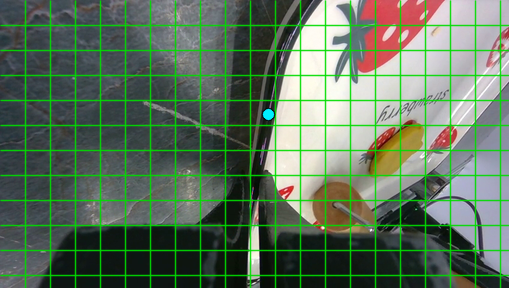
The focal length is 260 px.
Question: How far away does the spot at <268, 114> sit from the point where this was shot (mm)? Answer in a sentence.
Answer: It's roughly 118mm from the lens.

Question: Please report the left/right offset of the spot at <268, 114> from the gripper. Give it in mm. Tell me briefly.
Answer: 6mm right or so.

